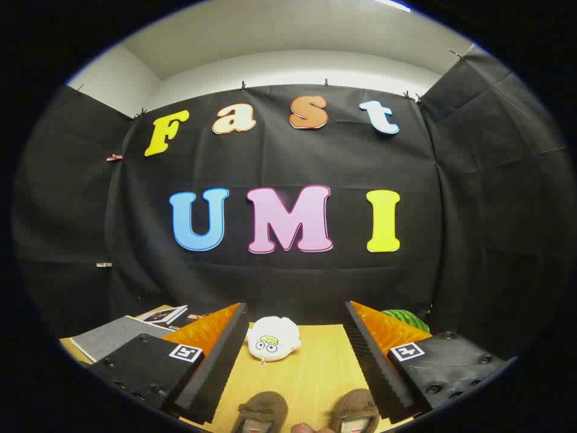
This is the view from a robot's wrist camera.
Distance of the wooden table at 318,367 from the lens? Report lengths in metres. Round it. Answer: 0.36 m.
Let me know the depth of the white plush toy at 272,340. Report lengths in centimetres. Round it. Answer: 41 cm.
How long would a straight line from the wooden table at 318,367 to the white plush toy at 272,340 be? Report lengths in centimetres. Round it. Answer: 15 cm.
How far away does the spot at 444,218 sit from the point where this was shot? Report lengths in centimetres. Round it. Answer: 75 cm.
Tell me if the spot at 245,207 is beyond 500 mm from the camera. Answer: Yes.
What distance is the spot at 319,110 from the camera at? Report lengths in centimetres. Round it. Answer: 86 cm.
